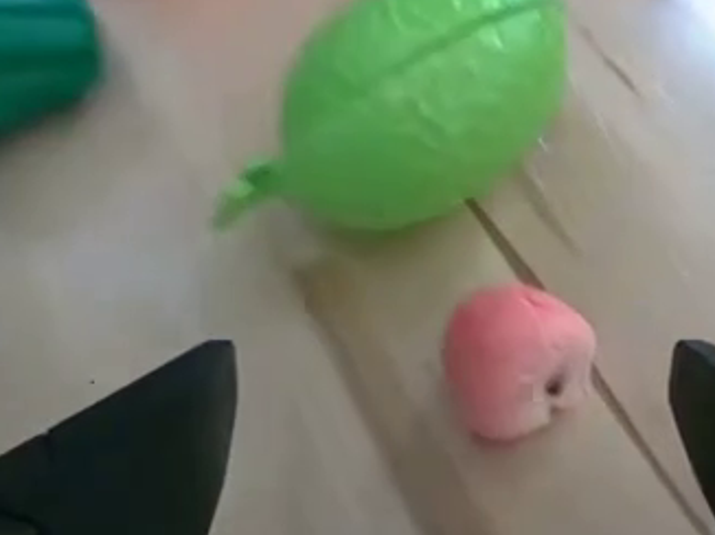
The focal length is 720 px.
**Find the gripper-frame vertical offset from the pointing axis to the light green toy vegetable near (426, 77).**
Up 3.9 cm

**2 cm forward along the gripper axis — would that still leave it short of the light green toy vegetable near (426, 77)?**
Yep

